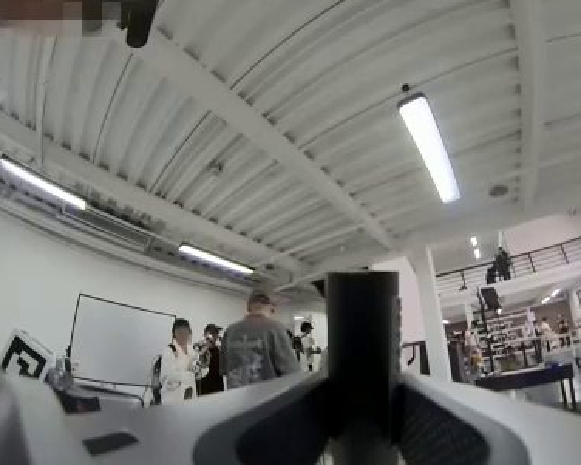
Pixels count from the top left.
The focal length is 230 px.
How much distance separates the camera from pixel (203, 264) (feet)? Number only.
14.9
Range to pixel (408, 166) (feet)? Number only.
6.5
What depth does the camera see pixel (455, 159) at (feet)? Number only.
5.9
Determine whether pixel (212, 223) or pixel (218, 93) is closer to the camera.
pixel (218, 93)
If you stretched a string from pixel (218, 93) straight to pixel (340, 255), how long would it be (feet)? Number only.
9.8
